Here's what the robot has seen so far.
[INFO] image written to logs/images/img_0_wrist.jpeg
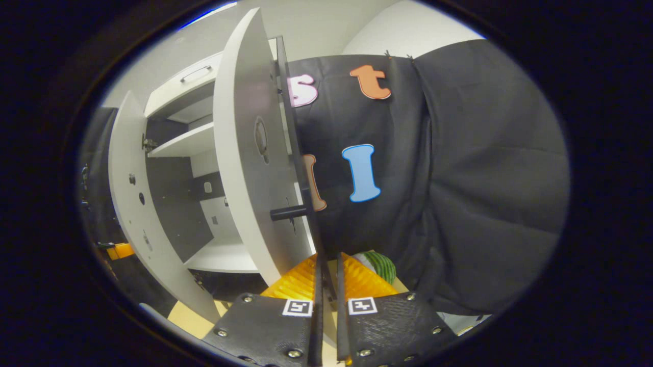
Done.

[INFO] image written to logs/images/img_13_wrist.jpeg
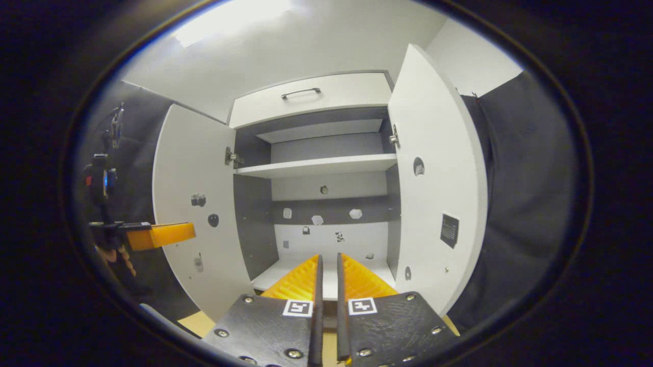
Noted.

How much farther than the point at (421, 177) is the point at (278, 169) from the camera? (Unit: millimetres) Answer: 156
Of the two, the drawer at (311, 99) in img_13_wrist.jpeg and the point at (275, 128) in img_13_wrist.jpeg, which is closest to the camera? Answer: drawer at (311, 99) in img_13_wrist.jpeg
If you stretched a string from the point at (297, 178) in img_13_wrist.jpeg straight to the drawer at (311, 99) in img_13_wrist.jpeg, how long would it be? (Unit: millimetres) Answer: 348
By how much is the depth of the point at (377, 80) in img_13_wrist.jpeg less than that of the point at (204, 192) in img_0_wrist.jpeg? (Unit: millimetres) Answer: 115
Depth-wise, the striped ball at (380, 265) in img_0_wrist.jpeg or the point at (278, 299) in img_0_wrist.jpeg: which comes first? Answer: point at (278, 299) in img_0_wrist.jpeg
